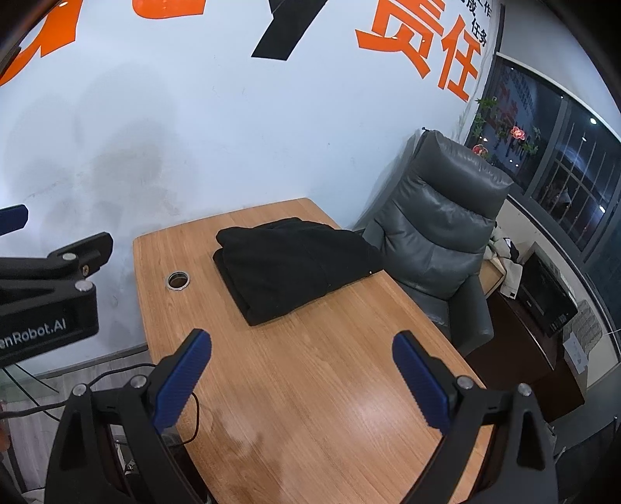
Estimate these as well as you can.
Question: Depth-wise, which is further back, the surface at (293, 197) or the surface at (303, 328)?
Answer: The surface at (293, 197).

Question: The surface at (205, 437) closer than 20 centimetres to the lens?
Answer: No.

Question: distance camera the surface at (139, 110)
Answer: 41.7 centimetres.

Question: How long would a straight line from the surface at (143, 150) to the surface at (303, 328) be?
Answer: 66.0 centimetres.

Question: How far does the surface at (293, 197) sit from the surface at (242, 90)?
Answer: 51.8 centimetres.

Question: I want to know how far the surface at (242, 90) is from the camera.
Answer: 54.8 centimetres.

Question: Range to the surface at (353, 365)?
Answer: 50.9 centimetres.

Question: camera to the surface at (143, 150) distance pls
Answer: 50.5 centimetres.

